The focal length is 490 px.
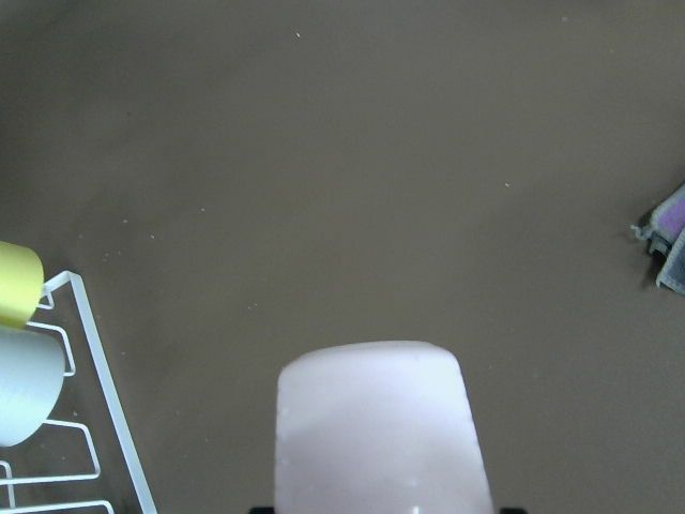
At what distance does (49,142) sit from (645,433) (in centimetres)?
59.3

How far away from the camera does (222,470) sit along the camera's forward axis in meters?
0.368

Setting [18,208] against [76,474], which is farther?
[18,208]

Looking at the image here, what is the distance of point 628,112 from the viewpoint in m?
0.381

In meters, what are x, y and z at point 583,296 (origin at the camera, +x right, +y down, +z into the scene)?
(0.168, 0.028, 0.347)

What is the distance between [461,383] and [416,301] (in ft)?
0.803

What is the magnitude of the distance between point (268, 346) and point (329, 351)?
10.85 inches

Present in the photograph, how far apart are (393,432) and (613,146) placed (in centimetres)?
34.9

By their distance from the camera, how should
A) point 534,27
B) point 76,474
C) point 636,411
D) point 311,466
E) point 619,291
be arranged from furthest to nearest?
point 534,27 → point 76,474 → point 619,291 → point 636,411 → point 311,466

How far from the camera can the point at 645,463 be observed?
30.7 centimetres

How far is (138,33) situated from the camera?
54.6 centimetres

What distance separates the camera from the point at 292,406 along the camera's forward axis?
0.121m

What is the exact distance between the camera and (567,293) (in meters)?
0.350

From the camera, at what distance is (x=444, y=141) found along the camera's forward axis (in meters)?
0.412

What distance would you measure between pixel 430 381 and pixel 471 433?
0.65 inches

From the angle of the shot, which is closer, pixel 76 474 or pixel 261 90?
pixel 76 474

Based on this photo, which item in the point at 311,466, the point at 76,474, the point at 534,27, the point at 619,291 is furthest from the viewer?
the point at 534,27

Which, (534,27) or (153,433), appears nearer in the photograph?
(153,433)

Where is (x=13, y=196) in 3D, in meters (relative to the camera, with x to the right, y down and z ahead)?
(-0.343, -0.061, 0.512)

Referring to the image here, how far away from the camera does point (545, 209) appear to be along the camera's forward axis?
0.373m

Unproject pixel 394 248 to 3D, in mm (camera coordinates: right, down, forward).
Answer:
(40, -5, 392)

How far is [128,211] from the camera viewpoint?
46.8 centimetres

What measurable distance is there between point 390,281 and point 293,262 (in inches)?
3.24
